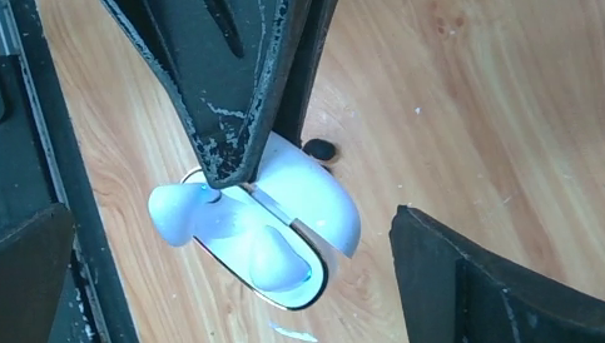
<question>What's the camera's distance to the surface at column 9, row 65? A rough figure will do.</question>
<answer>41 cm</answer>
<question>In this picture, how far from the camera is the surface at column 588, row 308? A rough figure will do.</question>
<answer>8 cm</answer>
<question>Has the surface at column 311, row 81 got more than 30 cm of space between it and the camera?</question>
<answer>No</answer>
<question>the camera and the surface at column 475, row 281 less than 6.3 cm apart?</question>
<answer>No</answer>
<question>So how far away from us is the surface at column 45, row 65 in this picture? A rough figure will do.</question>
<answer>41 cm</answer>
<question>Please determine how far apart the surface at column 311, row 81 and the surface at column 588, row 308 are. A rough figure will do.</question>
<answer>9 cm</answer>
